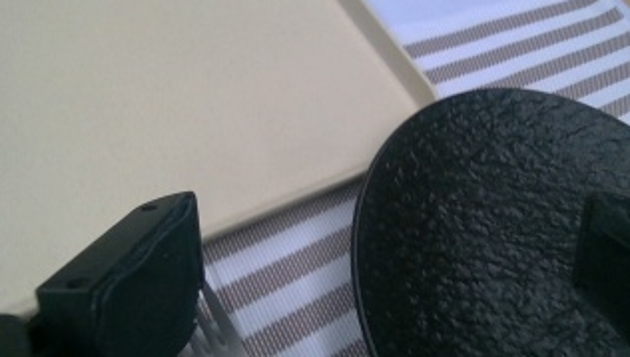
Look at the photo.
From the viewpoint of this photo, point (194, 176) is 20.3 cm away.
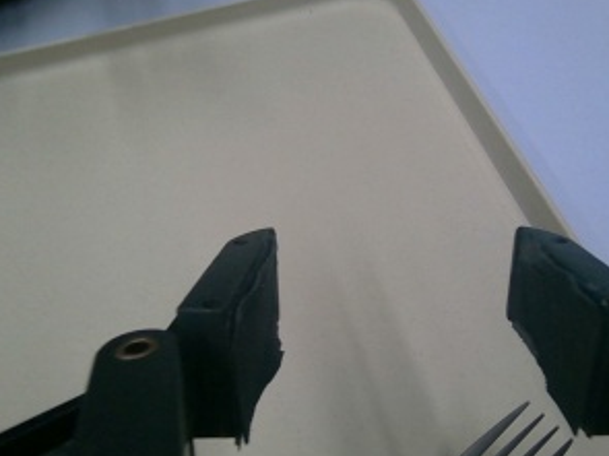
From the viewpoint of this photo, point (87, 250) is 20.7 cm away.
